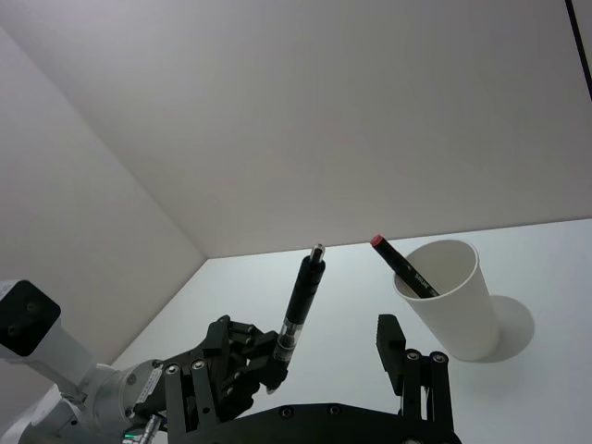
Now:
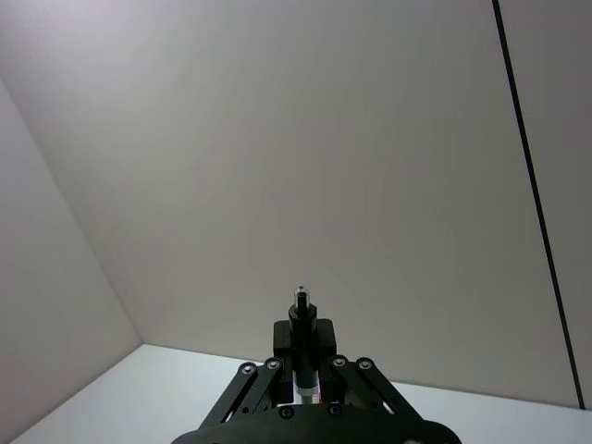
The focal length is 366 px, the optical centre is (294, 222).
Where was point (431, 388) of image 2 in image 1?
[475, 234]
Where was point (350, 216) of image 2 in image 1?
[375, 84]
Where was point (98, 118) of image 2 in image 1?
[112, 51]
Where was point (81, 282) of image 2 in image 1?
[140, 215]
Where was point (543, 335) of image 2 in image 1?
[579, 155]
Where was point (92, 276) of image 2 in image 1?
[147, 208]
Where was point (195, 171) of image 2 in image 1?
[217, 79]
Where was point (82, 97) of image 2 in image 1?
[90, 32]
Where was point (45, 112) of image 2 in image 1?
[60, 59]
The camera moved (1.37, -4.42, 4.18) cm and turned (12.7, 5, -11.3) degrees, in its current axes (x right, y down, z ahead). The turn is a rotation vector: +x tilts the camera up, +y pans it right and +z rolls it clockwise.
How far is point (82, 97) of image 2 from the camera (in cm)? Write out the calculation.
In image 1: (90, 32)
Lens distortion: small
With the camera's turn undone = (90, 32) rotated by (-12.7, -5, 11.3) degrees = (101, 83)
Disparity in x = 101 − 82 = 19 px
Pixels from centre = 101 − 294 = -193 px
Depth = (focal length × move right − pixels from centre × move ahead) / disparity = (366 × 1.37 − (-193) × 4.18) / 19 = (501.42 − (-806.74)) / 19 = 1308.16 / 19 = 68.9 cm
